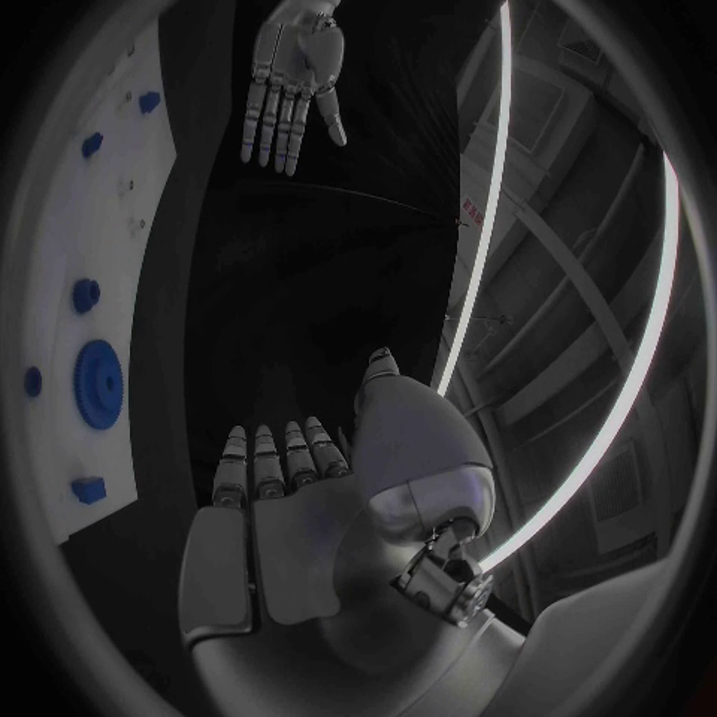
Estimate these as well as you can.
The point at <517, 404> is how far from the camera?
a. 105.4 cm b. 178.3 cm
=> b
